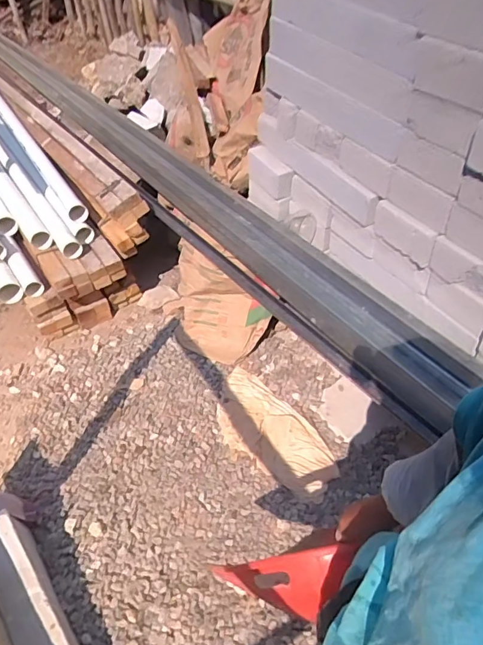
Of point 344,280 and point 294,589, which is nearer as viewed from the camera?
point 294,589

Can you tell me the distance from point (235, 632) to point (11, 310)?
58.72 inches

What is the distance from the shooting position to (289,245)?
139.6 cm

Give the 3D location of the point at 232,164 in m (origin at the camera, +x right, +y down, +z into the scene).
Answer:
(-0.030, -0.542, 1.596)

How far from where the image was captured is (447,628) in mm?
238

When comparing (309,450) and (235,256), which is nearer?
(309,450)

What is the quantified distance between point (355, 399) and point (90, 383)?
3.017 feet

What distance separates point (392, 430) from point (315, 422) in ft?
0.77

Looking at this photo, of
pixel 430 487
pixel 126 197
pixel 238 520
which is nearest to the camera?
pixel 430 487

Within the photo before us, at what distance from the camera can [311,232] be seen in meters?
1.41

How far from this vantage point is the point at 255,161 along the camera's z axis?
1.49 m

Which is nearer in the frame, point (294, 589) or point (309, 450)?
point (294, 589)

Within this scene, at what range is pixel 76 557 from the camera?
121.7 centimetres

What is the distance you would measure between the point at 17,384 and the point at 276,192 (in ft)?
3.71

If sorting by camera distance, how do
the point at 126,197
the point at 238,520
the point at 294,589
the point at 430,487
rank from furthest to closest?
the point at 126,197, the point at 238,520, the point at 294,589, the point at 430,487

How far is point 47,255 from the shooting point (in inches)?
68.16

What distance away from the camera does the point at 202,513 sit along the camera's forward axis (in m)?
1.29

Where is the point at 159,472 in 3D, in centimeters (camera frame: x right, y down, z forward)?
(-24.4, 44.7, 138.8)

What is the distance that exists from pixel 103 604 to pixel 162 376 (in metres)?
0.71

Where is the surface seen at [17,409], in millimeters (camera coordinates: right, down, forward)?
(-774, 301, 1608)

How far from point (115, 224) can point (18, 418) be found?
2.491ft

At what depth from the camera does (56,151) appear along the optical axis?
200.4 centimetres

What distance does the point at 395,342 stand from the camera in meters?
1.12
